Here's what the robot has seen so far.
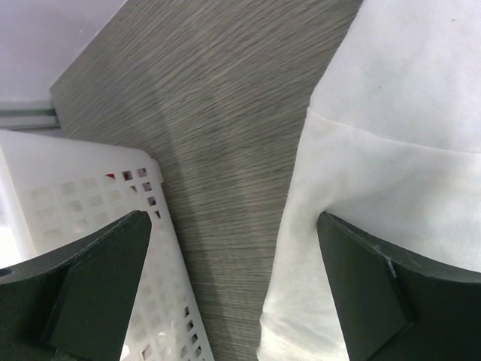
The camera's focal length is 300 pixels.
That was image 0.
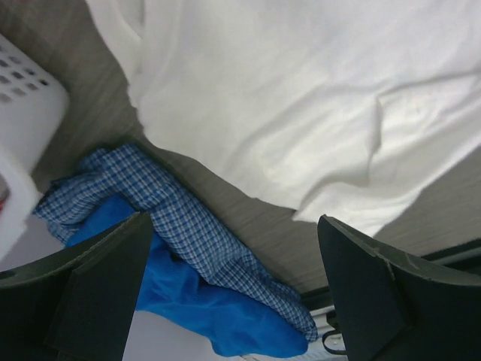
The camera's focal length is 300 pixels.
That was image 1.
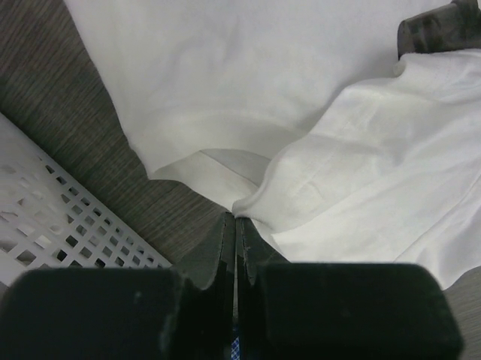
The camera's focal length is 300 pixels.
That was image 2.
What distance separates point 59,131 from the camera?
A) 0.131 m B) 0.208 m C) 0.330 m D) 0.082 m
B)
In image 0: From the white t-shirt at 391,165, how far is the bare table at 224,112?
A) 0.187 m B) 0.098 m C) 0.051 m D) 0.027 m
B)
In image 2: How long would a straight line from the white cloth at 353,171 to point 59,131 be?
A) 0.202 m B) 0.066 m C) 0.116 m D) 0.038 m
A)
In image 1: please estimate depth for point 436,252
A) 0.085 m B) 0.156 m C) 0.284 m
C)
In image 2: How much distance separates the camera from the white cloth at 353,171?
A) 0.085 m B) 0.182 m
B)
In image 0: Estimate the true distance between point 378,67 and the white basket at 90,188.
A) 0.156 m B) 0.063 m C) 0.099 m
A)
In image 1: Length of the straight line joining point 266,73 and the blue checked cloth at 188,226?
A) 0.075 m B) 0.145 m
B)
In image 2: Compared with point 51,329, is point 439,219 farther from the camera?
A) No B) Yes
B)
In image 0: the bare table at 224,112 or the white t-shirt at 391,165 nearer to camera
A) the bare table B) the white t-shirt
B)
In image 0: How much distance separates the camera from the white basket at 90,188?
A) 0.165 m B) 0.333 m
A)
